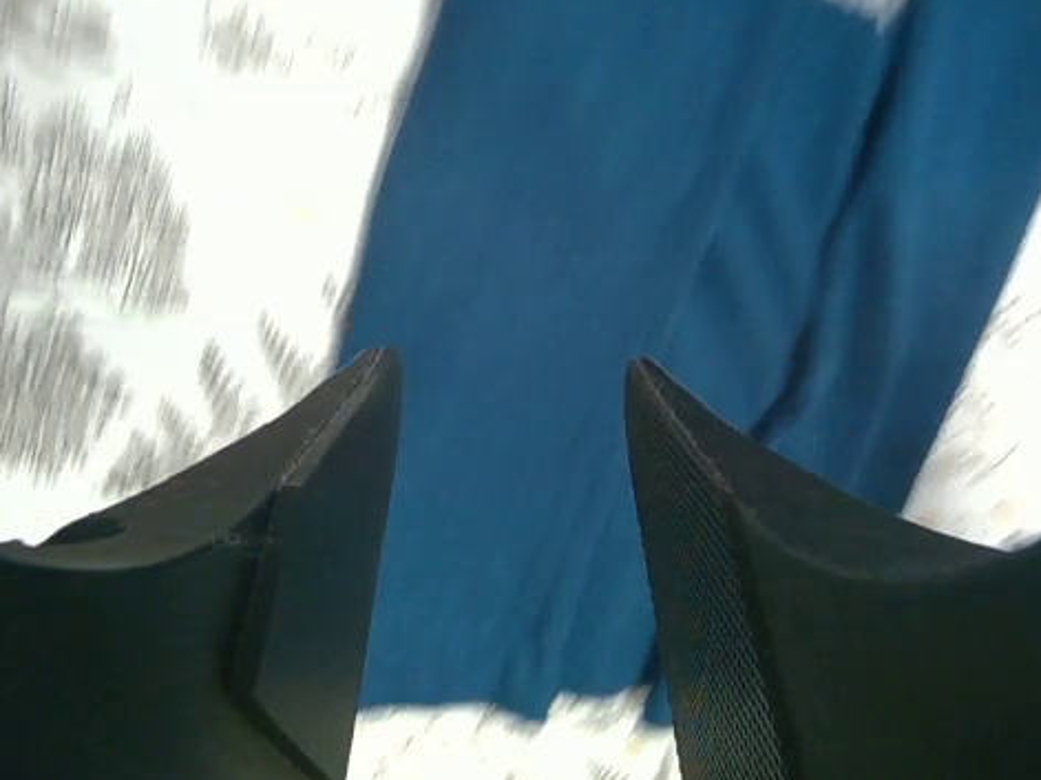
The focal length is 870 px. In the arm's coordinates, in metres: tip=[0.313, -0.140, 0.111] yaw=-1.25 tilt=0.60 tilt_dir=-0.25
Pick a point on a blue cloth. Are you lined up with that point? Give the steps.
Blue cloth: at (659, 155)
Where the gripper would land, going straight down: (389, 214)
Offset right in the image ≈ 0.075 m
Offset up in the image ≈ 0.011 m
Image right, in the arm's axes = (cos(yaw), sin(yaw)) = (cos(-1.25), sin(-1.25)) = (0.315, -0.949)
Image up, in the arm's axes = (-sin(yaw), cos(yaw)) = (0.949, 0.315)
Move = offset right × image right + offset up × image up = 0.075 × (0.315, -0.949) + 0.011 × (0.949, 0.315) = (0.034, -0.068) m
Target = tip + move = (0.313, -0.140) + (0.034, -0.068) = (0.347, -0.208) m
Length of the move = √(0.034² + (-0.068)²) = 0.076 m
Lined up (within 0.02 m)? 0.076 ≥ 0.02, so no
